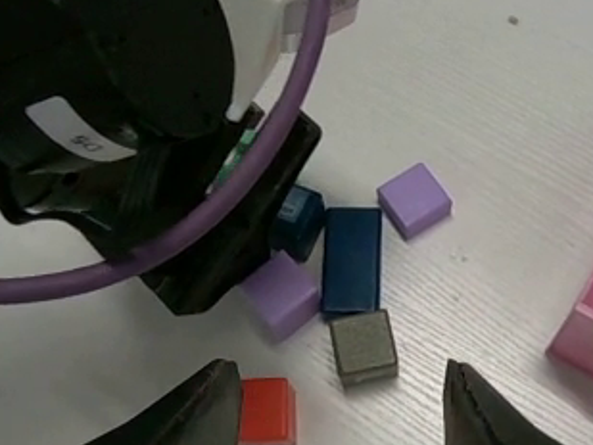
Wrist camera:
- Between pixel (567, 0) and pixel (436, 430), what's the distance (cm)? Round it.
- Roughly 27cm.
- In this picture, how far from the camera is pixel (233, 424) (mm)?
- It's about 145mm away.
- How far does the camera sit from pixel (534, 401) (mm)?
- Its depth is about 362mm.
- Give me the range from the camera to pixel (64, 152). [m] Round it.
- Roughly 0.21m.
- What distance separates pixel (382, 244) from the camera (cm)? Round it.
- 41cm, roughly.
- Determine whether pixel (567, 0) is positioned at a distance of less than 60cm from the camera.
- Yes
